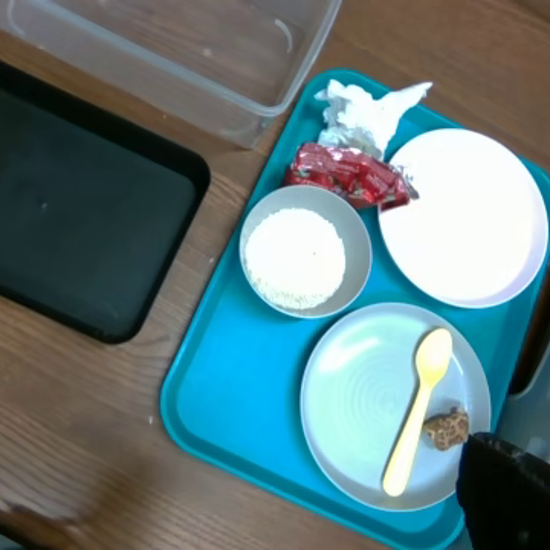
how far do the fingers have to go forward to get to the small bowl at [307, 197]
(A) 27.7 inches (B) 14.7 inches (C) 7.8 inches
B
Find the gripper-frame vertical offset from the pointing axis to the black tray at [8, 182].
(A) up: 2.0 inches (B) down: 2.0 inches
B
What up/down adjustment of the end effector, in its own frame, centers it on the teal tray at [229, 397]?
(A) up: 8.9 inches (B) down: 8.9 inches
B
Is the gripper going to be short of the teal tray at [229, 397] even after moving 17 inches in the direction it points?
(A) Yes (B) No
B
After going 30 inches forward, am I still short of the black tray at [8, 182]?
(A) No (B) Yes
A
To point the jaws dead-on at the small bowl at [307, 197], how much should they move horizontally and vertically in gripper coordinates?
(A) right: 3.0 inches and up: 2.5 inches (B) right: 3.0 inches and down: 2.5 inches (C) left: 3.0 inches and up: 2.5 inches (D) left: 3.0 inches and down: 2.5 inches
B
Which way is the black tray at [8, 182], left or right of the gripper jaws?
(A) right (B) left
B
